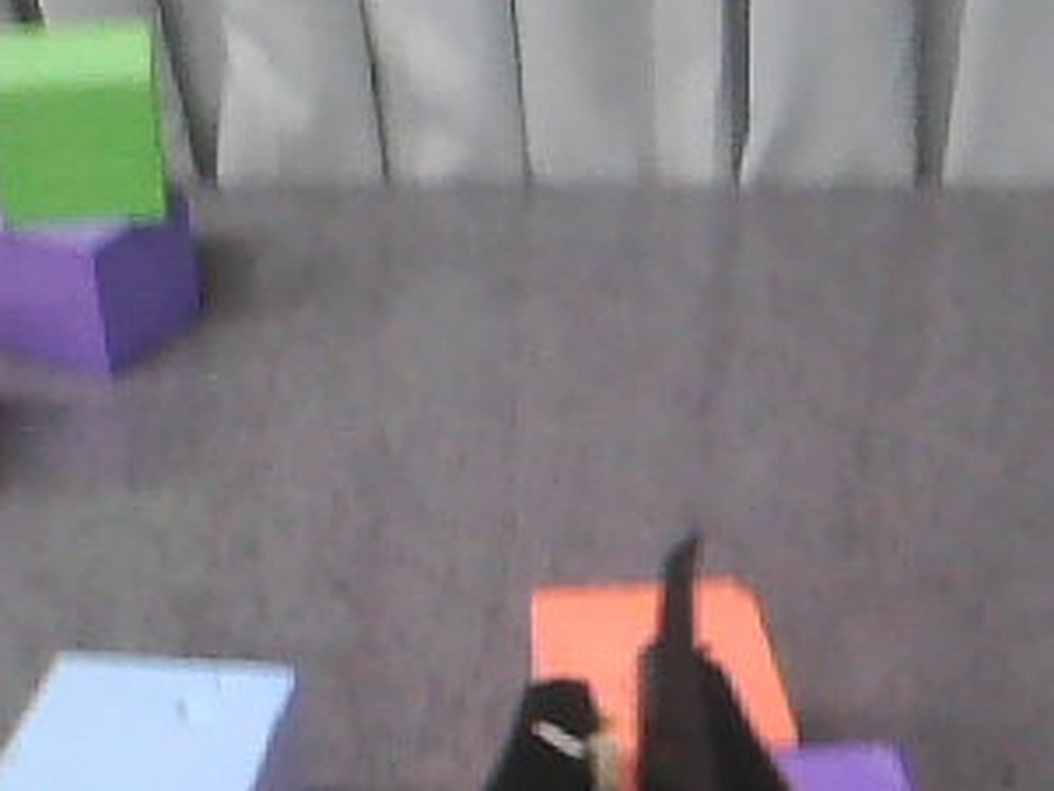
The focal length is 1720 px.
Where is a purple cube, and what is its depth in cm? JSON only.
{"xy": [92, 292], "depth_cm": 64.6}
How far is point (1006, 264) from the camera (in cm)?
76.1
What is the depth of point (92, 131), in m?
0.636
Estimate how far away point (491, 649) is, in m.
0.527
